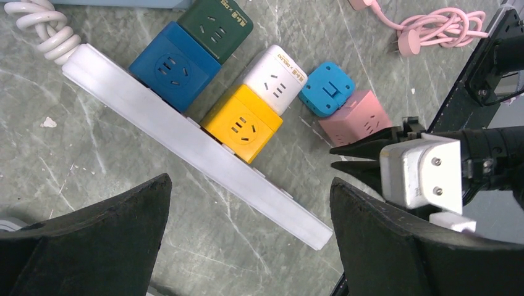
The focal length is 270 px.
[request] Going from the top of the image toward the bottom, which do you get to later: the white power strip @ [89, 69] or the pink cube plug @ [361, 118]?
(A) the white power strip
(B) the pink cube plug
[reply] B
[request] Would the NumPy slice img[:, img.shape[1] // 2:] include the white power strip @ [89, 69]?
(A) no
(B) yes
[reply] A
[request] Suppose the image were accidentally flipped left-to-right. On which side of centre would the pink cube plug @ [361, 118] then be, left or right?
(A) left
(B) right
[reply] A
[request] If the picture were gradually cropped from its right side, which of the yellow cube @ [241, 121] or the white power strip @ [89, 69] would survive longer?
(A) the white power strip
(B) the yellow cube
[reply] A
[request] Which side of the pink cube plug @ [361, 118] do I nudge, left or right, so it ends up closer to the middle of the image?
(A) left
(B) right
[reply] B
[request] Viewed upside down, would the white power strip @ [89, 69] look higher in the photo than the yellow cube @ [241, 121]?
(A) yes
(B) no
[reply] B
